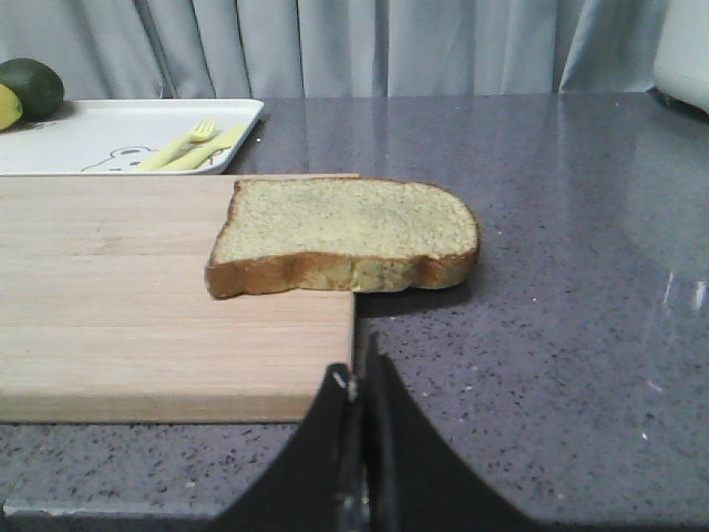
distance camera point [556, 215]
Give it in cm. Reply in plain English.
Along the camera's viewing axis, point [556, 215] is 38.2 centimetres out.

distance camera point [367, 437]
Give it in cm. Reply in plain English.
Along the camera's viewing axis, point [367, 437] is 9.3 centimetres out.

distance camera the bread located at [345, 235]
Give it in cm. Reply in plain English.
Along the camera's viewing axis, the bread located at [345, 235] is 28.4 centimetres out.

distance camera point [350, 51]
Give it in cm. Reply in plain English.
Along the camera's viewing axis, point [350, 51] is 70.4 centimetres out.

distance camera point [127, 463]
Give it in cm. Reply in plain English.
Along the camera's viewing axis, point [127, 463] is 19.7 centimetres out.

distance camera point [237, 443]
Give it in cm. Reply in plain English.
Along the camera's viewing axis, point [237, 443] is 20.4 centimetres out.

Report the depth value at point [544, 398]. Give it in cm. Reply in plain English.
Looking through the camera, point [544, 398] is about 22.1 centimetres away.

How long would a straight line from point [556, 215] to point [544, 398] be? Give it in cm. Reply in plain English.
The segment joining point [556, 215] and point [544, 398] has a length of 19.3 centimetres.

